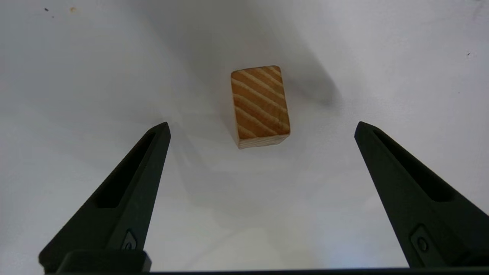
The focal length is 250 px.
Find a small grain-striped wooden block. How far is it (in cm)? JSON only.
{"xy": [259, 105], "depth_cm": 11.9}
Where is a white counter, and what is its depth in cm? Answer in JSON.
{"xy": [76, 76], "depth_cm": 11.3}
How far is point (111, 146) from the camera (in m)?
0.137
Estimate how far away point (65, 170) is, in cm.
14.1
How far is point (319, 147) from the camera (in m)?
0.158
